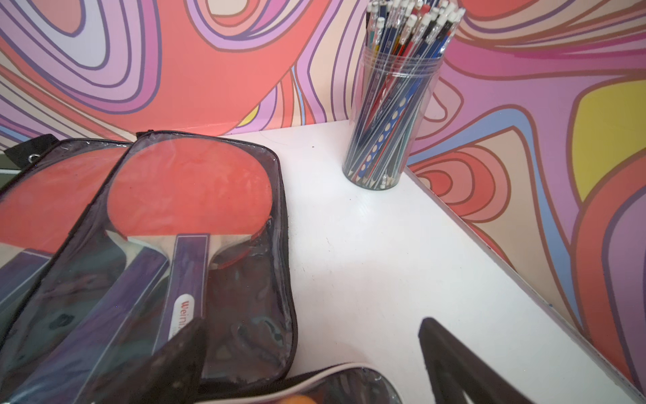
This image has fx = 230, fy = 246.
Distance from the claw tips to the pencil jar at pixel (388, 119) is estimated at 227 mm.
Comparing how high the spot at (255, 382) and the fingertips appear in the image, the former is lower.
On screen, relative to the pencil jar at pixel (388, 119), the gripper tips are lower.
